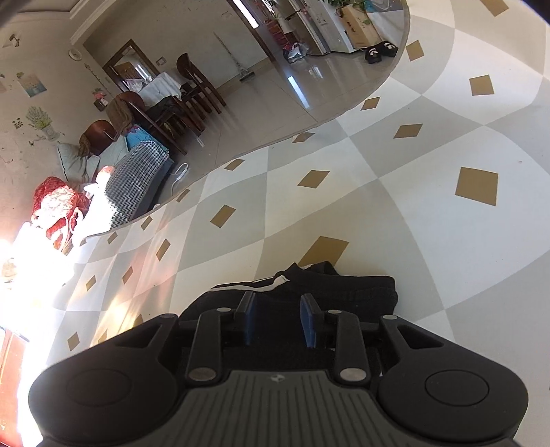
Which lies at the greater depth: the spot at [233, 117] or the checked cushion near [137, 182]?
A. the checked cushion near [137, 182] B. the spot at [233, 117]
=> B
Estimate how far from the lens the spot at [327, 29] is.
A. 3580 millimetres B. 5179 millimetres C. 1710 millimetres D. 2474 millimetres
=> C
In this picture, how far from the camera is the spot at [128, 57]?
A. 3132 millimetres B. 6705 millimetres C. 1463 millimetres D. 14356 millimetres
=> A
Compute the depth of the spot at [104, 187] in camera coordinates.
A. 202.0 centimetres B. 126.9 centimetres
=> B
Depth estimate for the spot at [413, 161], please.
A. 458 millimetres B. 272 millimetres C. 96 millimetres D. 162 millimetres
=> B
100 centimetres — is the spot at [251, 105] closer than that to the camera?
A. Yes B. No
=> B
